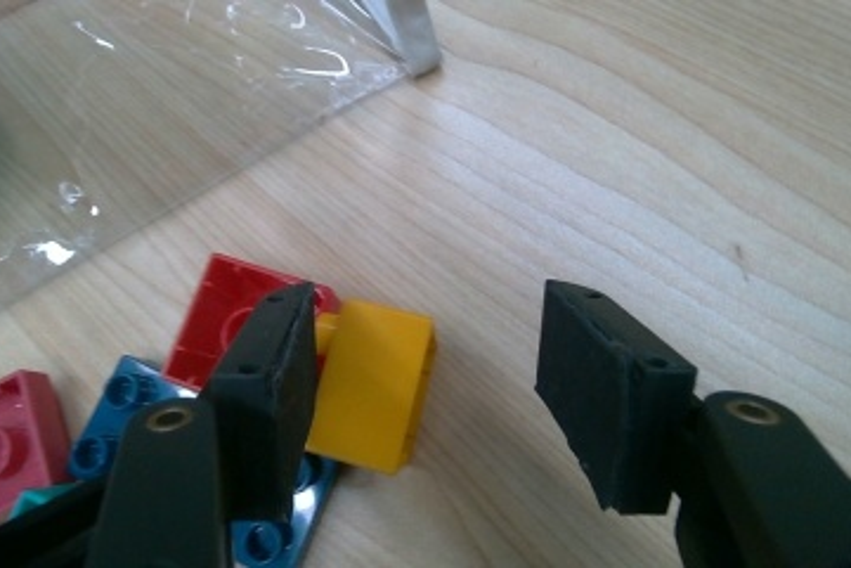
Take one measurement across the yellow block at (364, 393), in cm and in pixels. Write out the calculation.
Physical span ~ 3.1 cm
Edge pixels: (349, 462), (383, 307)
Span in the image = sqrt((383 - 349)**2 + (462 - 307)**2) = 159 px
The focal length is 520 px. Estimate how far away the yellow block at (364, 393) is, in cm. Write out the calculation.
Distance = focal length * physical span / span in the image = 520 * 3.1 / 159 = 10.1 cm
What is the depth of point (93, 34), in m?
0.175
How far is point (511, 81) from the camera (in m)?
0.150
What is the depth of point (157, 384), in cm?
12.9
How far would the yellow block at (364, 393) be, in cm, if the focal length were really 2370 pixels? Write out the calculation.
Distance = focal length * physical span / span in the image = 2370 * 3.1 / 159 = 46.2 cm
